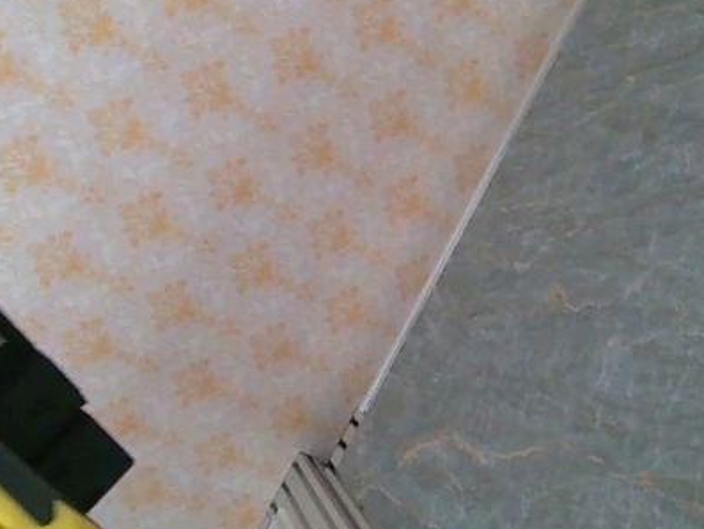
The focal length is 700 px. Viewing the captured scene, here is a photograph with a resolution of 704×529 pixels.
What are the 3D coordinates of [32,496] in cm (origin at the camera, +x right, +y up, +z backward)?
(-6.3, -4.6, -13.1)

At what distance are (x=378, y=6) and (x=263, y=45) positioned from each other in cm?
13.0

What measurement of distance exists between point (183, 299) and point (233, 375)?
10.8 centimetres

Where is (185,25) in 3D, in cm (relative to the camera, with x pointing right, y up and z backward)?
(-15.9, 22.5, -67.1)

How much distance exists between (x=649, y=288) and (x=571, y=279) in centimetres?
7.8

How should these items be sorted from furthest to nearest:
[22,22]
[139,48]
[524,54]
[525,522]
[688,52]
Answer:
1. [524,54]
2. [139,48]
3. [22,22]
4. [688,52]
5. [525,522]

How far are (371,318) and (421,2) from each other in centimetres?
34.8

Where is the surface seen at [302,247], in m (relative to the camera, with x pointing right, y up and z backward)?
(-0.055, 0.018, -0.769)

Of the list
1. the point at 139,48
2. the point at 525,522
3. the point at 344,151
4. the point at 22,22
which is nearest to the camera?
the point at 525,522

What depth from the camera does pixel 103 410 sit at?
0.727 meters

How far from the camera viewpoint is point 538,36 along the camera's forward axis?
0.812m

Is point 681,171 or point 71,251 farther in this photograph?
point 71,251

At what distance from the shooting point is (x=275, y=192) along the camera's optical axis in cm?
74.3

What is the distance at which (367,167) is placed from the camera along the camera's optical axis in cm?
77.6

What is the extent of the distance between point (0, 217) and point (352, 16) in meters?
0.399

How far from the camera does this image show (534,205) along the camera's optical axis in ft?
2.143

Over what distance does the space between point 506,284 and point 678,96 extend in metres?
0.204

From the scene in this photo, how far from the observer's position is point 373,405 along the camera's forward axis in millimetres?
740

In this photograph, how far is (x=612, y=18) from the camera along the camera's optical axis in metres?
0.671

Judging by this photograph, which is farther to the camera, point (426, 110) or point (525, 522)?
point (426, 110)

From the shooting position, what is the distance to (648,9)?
635 millimetres

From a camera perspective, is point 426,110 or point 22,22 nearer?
point 22,22

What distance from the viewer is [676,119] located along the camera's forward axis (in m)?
0.551
